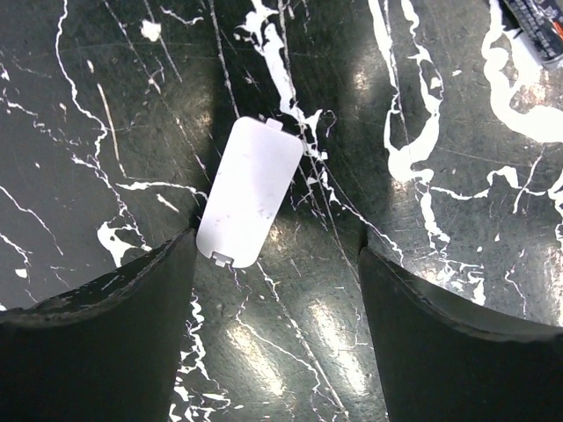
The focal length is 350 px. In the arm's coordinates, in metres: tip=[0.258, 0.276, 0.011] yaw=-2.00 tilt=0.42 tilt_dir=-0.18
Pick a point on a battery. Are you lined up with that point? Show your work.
Battery: pixel (538, 17)
Where the gripper would land: (282, 253)
Error right in the image ≈ 0.076 m
Error up in the image ≈ 0.091 m
Image right, in the arm's axes = (cos(yaw), sin(yaw)) = (cos(-2.00), sin(-2.00)) = (-0.416, -0.909)
Image up, in the arm's axes = (-sin(yaw), cos(yaw)) = (0.909, -0.416)
Move = error right × image right + error up × image up = 0.076 × (-0.416, -0.909) + 0.091 × (0.909, -0.416) = (0.051, -0.107) m
New position = tip + move = (0.258, 0.276) + (0.051, -0.107) = (0.309, 0.169) m
Length of the move = √(0.051² + (-0.107)²) = 0.119 m
Lined up (within 0.02 m)? 0.119 ≥ 0.02, so no
